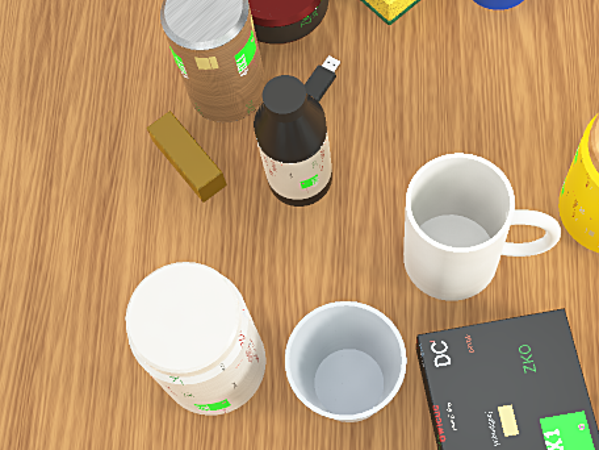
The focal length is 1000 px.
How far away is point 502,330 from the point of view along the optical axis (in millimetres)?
712

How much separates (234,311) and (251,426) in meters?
0.139

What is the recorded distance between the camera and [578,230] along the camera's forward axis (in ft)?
2.462

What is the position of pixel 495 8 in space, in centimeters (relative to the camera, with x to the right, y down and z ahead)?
(16.4, -18.1, 85.1)

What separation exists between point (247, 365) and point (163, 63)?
0.305 metres

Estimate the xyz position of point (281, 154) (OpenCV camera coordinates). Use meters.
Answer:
(-0.013, -0.050, 0.714)

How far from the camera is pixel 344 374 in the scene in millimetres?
745

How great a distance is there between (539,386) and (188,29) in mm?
354

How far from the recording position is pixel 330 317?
0.703m

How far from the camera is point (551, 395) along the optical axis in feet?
2.274

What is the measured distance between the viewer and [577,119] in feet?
2.656

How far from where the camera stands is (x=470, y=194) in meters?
0.740

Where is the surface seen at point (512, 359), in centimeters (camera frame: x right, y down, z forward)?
(14.9, 9.4, 70.4)

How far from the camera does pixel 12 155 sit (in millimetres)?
840

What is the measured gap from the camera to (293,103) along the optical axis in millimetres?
681

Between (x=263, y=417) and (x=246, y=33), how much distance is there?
11.18 inches
